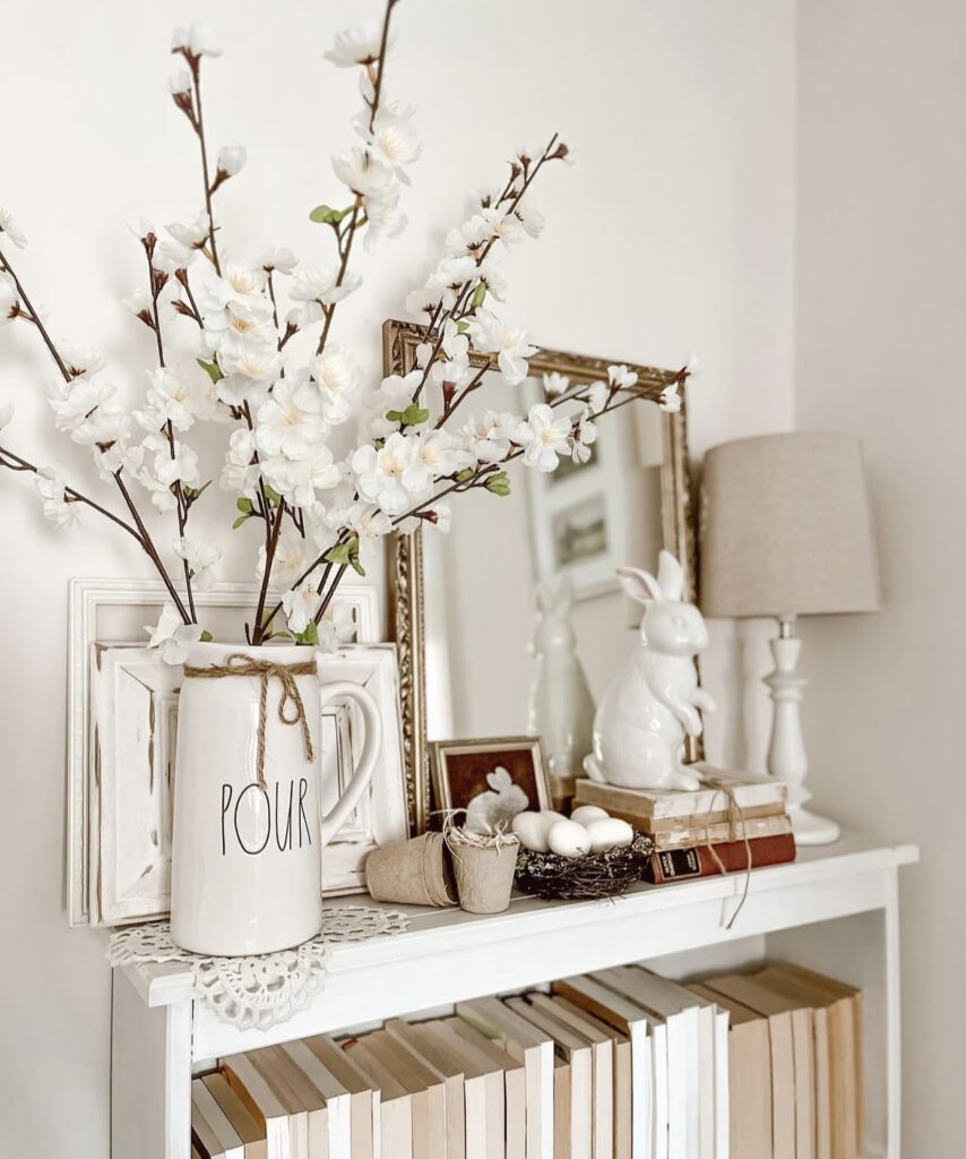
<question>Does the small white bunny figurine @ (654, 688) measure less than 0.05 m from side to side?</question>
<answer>No.</answer>
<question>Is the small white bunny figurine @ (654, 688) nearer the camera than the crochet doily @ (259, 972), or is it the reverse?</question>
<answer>The crochet doily.</answer>
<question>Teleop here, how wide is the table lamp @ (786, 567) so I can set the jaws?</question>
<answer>Approx. 0.18 m.</answer>
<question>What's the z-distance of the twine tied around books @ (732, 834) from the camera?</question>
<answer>Approx. 1.43 m.</answer>
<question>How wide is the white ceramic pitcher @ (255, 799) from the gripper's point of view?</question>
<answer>Approx. 0.14 m.</answer>
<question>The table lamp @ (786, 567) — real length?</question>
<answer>Approx. 0.42 m.</answer>
